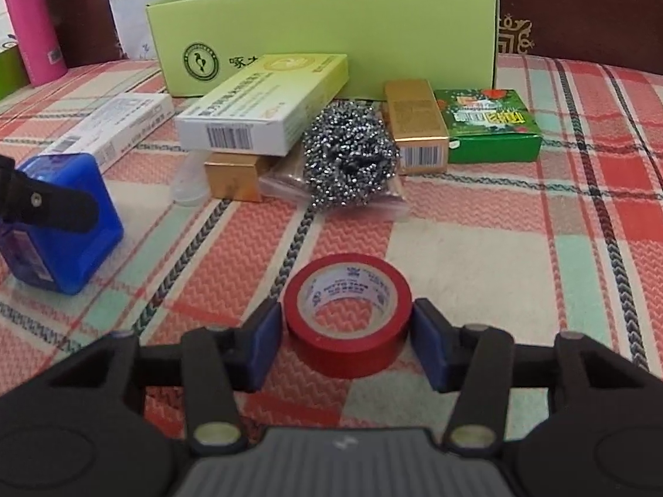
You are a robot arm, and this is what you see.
Which way in the image, up or down, should the robot move the red tape roll at column 367, row 351 to put it at the blue tablet box at column 48, row 258? Up
For a robot that picked up the blue tablet box at column 48, row 258, which way would it carry it to reach the red tape roll at column 367, row 351, left or right in the frame? Right
Can you tell me if the red tape roll at column 367, row 351 is narrow enough for a gripper that opens to 8 cm? Return a boolean. True
